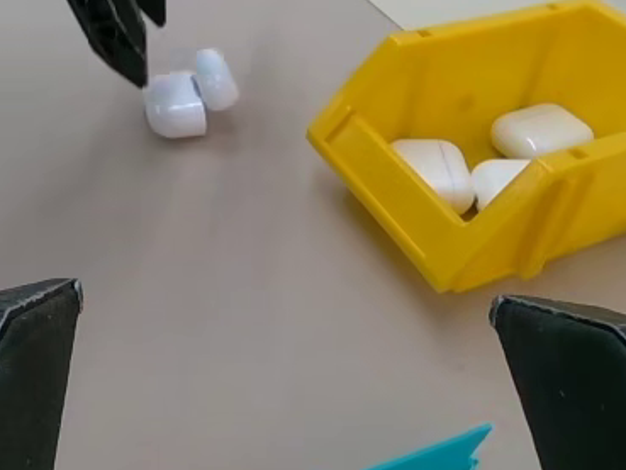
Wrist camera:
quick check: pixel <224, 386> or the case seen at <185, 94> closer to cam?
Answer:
Pixel <224, 386>.
